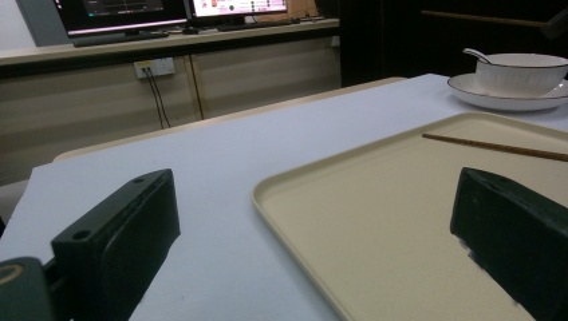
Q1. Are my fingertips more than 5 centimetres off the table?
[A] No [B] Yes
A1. B

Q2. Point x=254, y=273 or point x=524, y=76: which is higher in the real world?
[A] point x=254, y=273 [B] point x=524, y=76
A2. B

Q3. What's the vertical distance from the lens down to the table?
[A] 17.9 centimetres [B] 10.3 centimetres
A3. A

